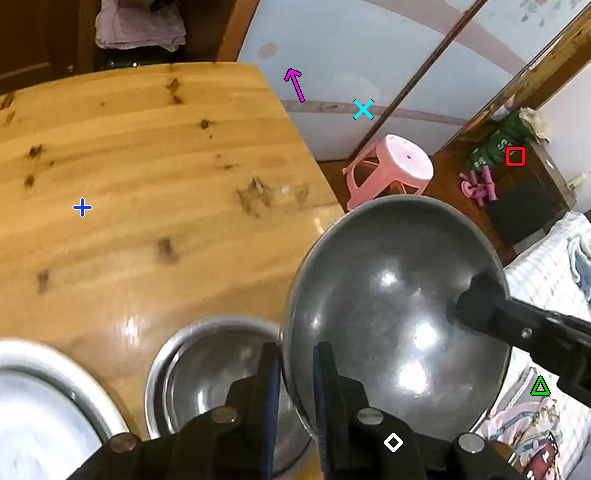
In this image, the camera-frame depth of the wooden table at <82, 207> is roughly 305mm.
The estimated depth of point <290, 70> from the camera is 900mm.
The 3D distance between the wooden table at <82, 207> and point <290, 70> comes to 790mm.
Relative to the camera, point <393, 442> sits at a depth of 62mm.
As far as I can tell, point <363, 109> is 1234mm from the camera.
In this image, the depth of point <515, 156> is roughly 1762mm.
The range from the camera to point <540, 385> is 642mm.
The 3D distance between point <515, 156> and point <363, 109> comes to 1279mm.
